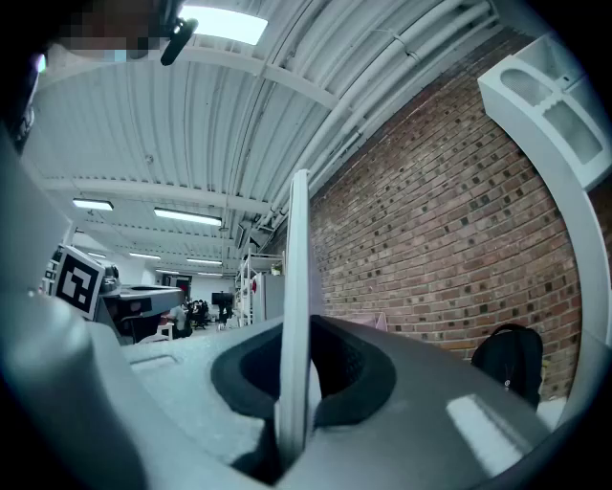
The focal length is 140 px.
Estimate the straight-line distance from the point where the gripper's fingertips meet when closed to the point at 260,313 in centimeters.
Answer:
167.5

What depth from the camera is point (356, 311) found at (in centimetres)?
115.1

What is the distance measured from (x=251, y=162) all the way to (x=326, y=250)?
1.545 m

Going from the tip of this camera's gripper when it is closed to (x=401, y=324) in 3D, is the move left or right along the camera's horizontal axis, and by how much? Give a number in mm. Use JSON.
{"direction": "right", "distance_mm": 649}

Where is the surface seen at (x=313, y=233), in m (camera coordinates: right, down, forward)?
(0.091, -0.157, 1.896)

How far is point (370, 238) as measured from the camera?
113.0 centimetres

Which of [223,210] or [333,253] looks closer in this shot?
[333,253]

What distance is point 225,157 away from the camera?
1.590 meters

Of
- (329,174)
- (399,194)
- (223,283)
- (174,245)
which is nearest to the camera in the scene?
(399,194)

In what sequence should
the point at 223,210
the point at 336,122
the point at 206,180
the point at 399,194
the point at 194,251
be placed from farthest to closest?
the point at 194,251, the point at 223,210, the point at 206,180, the point at 336,122, the point at 399,194

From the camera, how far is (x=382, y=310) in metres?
0.953

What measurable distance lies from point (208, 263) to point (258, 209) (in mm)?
3401

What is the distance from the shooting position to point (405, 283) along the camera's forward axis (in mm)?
833

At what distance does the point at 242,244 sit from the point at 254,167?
7.132 feet

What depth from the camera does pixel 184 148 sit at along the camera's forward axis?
1320mm

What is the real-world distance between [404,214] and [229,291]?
5.786 meters

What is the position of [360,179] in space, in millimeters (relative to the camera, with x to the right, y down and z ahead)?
(524, -628, 1271)

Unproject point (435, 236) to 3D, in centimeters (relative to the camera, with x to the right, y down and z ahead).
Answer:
(77.9, -4.9, 70.2)

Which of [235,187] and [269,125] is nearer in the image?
[269,125]

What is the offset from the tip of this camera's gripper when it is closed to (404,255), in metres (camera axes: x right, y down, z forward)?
(0.669, 0.015, 0.766)

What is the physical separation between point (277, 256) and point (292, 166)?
144.2 cm

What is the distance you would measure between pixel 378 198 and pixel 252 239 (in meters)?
2.422

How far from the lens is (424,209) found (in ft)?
2.532

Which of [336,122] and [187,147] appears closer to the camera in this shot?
[336,122]

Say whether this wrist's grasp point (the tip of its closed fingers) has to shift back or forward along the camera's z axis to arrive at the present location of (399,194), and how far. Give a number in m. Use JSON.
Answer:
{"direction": "forward", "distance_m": 0.823}

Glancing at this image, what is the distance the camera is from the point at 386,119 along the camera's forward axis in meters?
0.990

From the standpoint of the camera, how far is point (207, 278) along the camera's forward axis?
4.983 m
